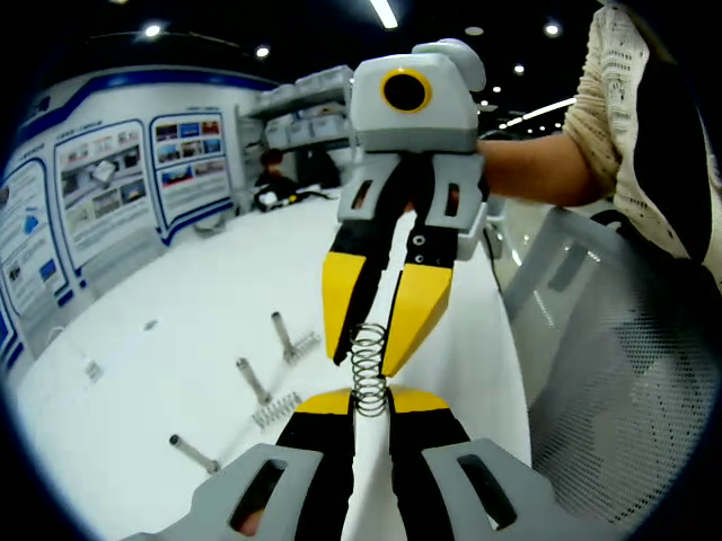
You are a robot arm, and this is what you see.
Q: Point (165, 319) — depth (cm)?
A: Approximately 33.8 centimeters
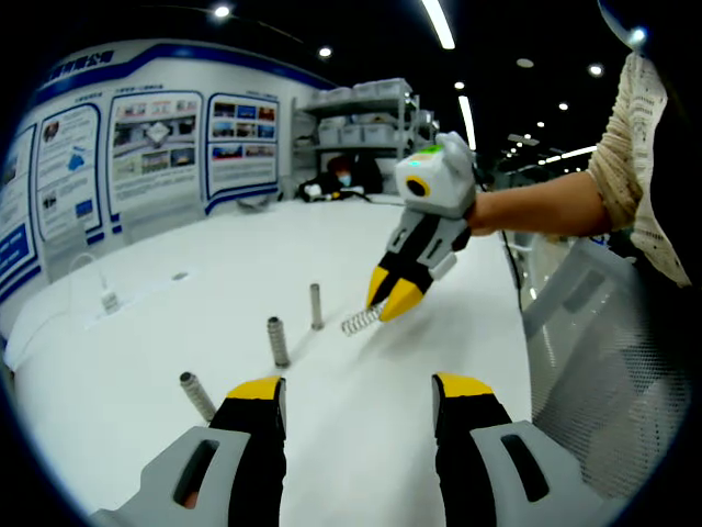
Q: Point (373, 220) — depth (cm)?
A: Approximately 86.0 centimeters
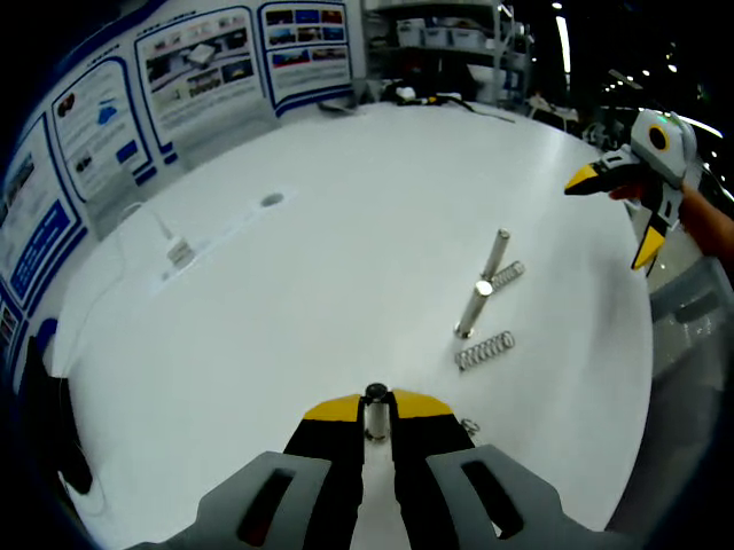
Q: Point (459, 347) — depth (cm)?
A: Approximately 18.2 centimeters
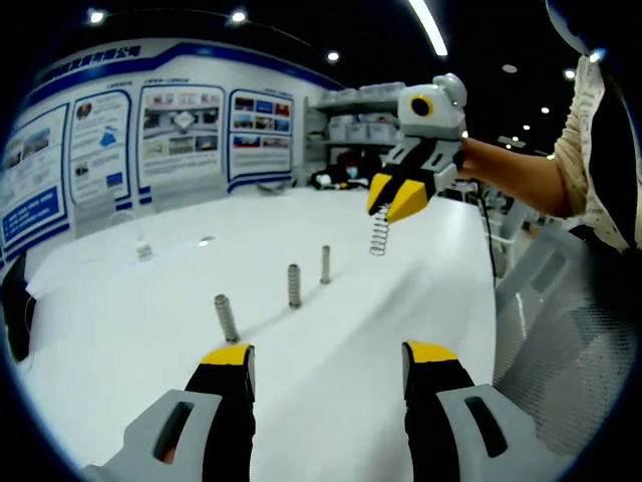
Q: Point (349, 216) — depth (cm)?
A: Approximately 71.6 centimeters
